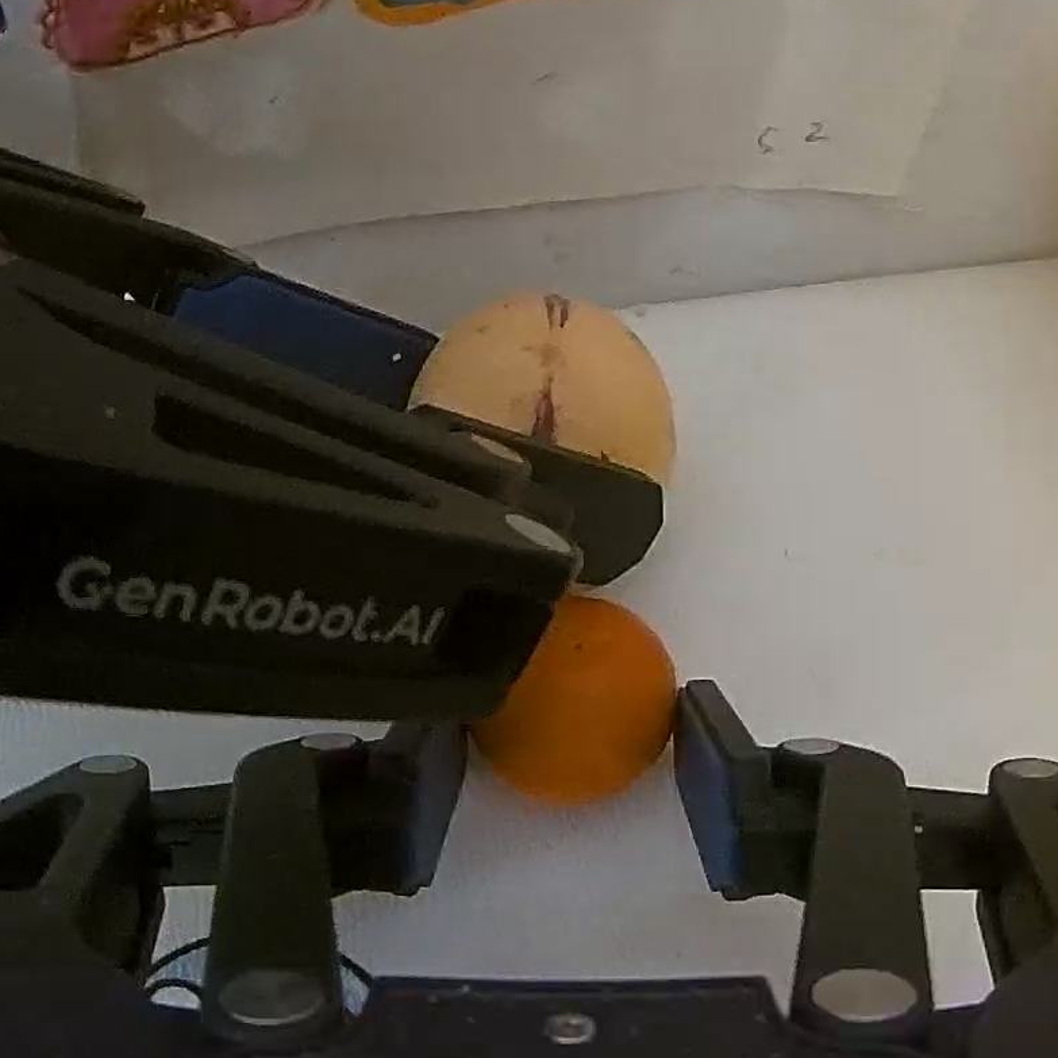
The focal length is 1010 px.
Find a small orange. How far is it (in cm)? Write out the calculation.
Location: (578, 699)
Endpoints: (526, 798), (648, 626)
Size in the image = √((648 − 526)² + (798 − 626)²) = 211 px
Real size ≈ 3.3 cm
Distance from the camera = focal length × real size ÷ size in the image = 1010 × 3.3 ÷ 211 = 15.8 cm
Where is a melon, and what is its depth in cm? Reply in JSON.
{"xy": [558, 374], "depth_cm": 15.9}
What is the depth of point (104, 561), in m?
0.06
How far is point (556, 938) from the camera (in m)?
0.15
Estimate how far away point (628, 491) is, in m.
0.15
